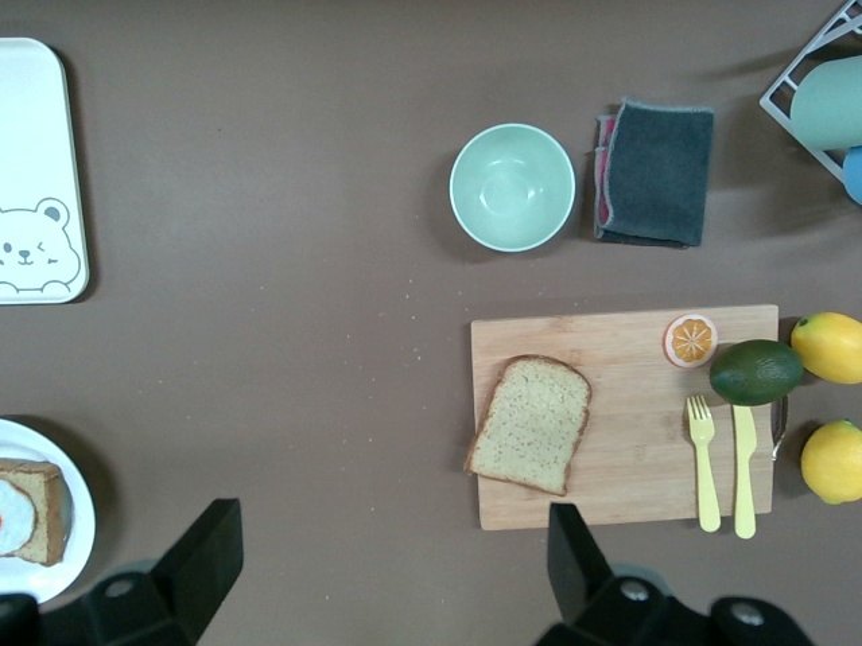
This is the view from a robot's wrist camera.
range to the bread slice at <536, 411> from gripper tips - 408 mm
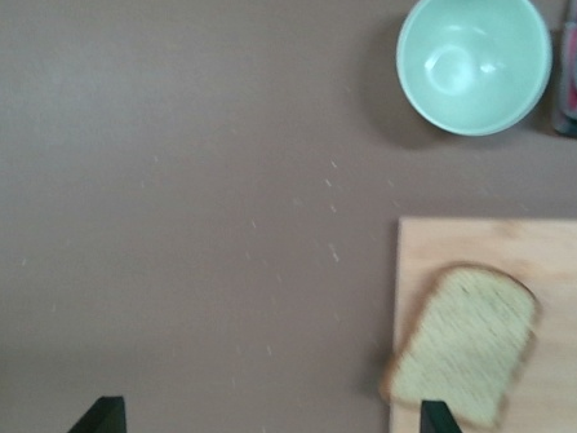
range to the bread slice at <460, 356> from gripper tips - 322 mm
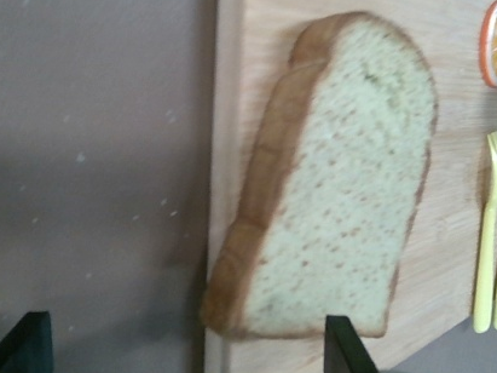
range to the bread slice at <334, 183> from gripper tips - 83 mm
